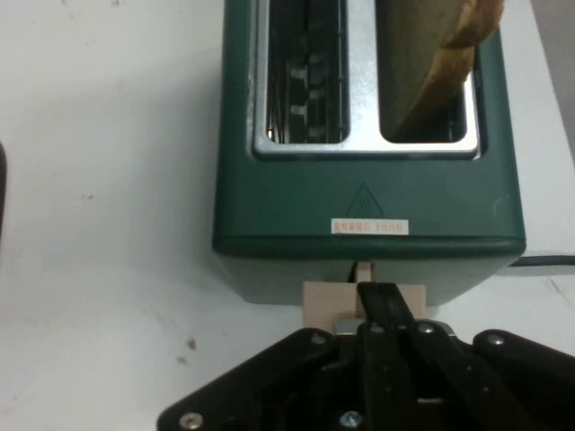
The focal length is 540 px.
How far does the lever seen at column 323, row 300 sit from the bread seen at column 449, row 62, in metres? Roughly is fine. 0.11
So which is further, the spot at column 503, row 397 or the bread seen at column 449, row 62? bread seen at column 449, row 62
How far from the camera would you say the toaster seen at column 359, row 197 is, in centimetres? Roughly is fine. 22
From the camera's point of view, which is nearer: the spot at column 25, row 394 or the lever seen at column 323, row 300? lever seen at column 323, row 300
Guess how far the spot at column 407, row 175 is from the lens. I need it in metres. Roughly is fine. 0.22
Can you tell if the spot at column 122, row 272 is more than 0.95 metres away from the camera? Nope
